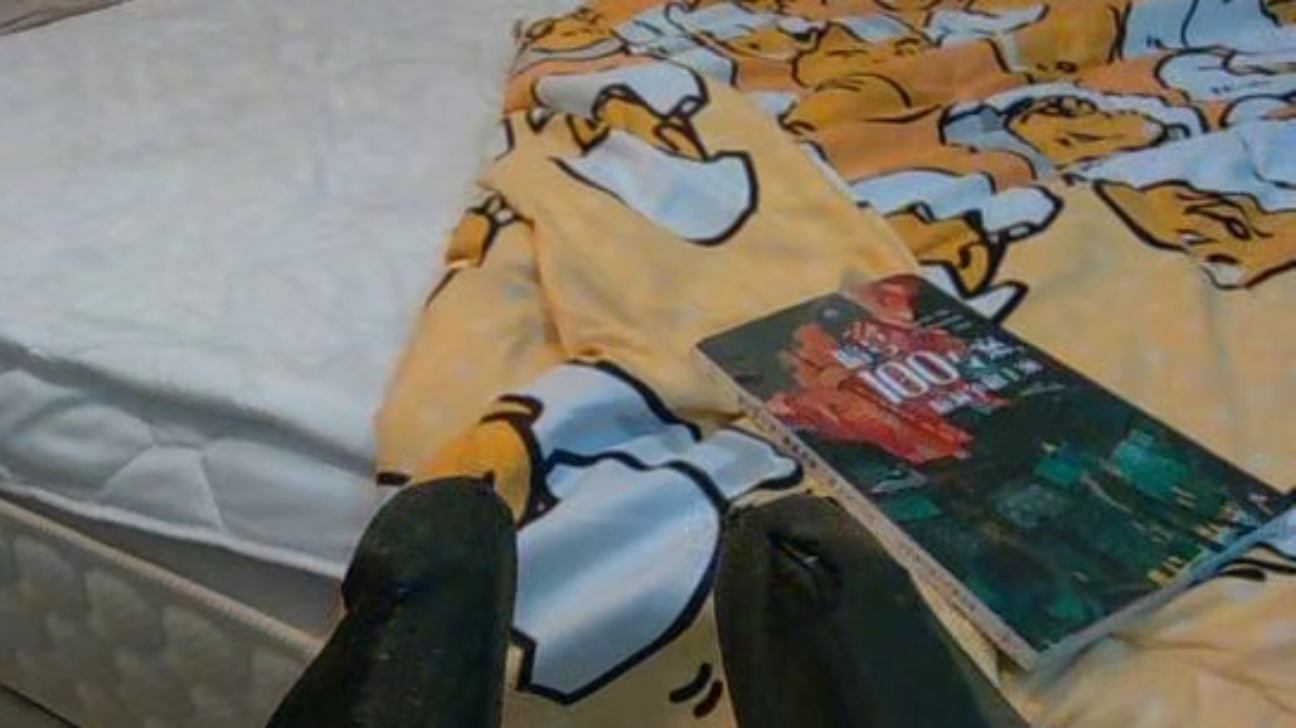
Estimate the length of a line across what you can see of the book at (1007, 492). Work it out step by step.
True size ≈ 20.3 cm
Edges: (735, 328), (1174, 593)
Size in pixels = √((1174 − 735)² + (593 − 328)²) = 513 px
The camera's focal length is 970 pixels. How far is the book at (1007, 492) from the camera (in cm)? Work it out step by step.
Depth = focal length × true size ÷ size in pixels = 970 × 20.3 ÷ 513 = 38.4 cm
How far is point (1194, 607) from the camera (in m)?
0.34
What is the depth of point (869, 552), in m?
0.08
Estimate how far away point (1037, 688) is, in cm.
32.9
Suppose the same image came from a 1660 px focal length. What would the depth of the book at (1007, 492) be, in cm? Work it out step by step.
Depth = focal length × true size ÷ size in pixels = 1660 × 20.3 ÷ 513 = 65.7 cm
